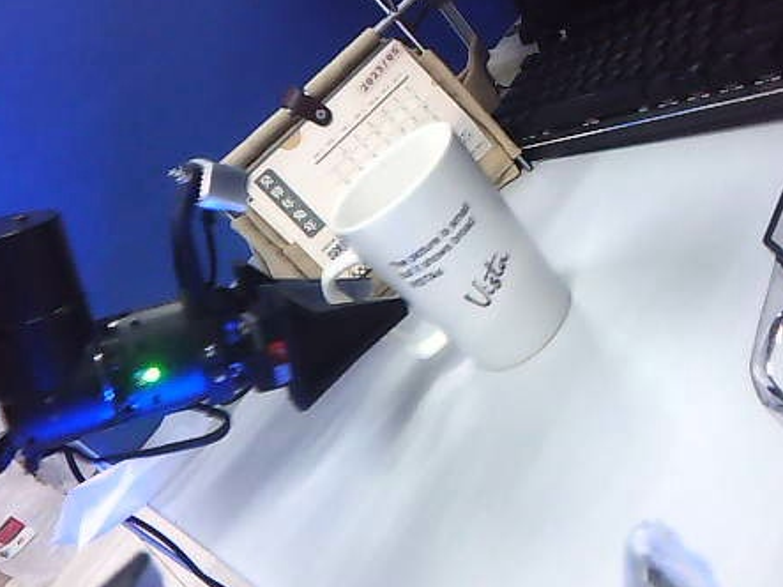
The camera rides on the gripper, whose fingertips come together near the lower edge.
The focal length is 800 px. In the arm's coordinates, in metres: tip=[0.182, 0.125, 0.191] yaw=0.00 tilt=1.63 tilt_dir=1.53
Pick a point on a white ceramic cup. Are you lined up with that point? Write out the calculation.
White ceramic cup: at (460, 267)
Going straight down, the gripper lands: below the image
Offset right in the image ≈ -0.071 m
Offset up in the image ≈ 0.288 m
Image right, in the arm's axes = (cos(yaw), sin(yaw)) = (cos(0.00), sin(0.00)) = (1.000, 0.000)
Image up, in the arm's axes = (-sin(yaw), cos(yaw)) = (0.000, 1.000)
Move = offset right · image right + offset up · image up = -0.071 · (1.000, 0.000) + 0.288 · (0.000, 1.000) = (-0.071, 0.288) m
Target = tip + move = (0.182, 0.125) + (-0.071, 0.288) = (0.111, 0.413) m
Distance to move = √((-0.071)² + 0.288²) = 0.297 m
Lined up (within 0.02 m)? 0.297 ≥ 0.02, so no
